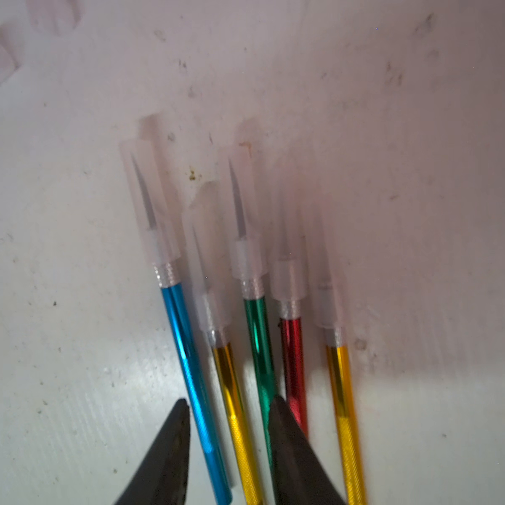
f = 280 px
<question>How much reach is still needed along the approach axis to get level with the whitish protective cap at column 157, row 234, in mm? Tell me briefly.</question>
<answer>Something like 39 mm.</answer>
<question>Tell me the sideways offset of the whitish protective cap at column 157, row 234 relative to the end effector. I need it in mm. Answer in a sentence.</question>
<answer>I'd say 30 mm left.</answer>
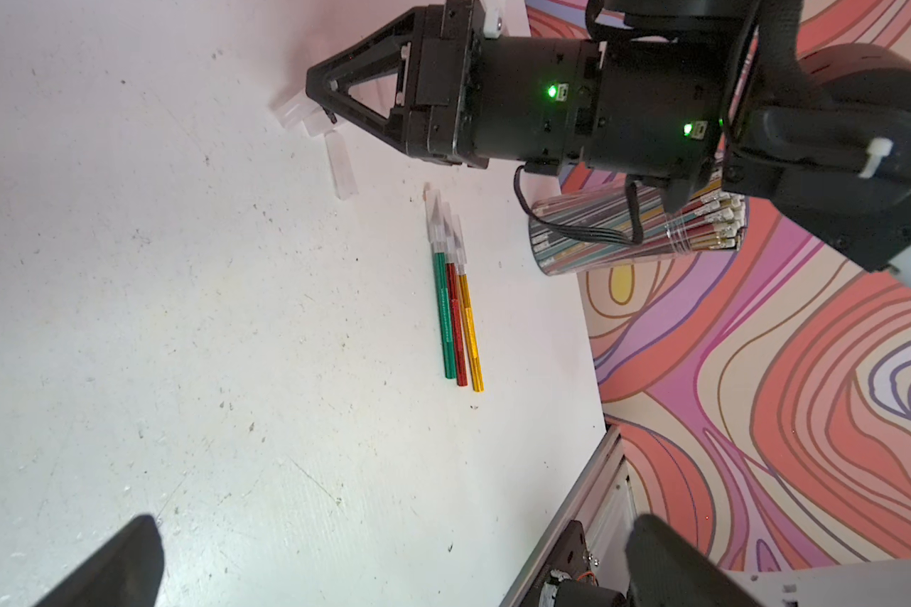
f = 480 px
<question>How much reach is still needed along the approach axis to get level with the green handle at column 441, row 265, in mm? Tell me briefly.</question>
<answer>Something like 279 mm.</answer>
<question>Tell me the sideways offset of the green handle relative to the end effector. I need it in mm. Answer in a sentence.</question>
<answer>I'd say 38 mm right.</answer>
